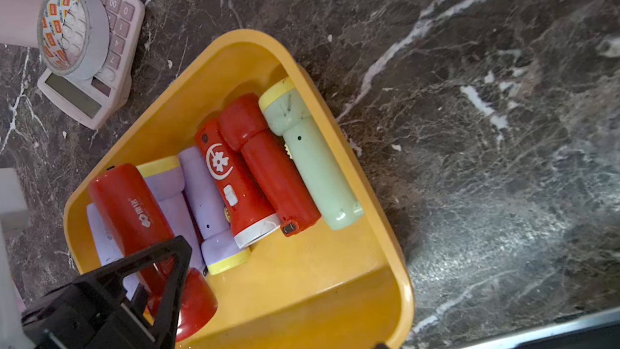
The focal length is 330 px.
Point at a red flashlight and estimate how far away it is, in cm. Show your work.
Position in the image: (242, 121)
Edge pixels: (232, 103), (302, 229)
Size in the image = √((302 − 232)² + (229 − 103)²) = 144 px
Actual size ≈ 12.6 cm
Depth = focal length × actual size ÷ size in the image = 330 × 12.6 ÷ 144 = 28.9 cm
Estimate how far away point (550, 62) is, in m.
0.243
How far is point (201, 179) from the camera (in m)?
0.340
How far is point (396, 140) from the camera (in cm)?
27.8
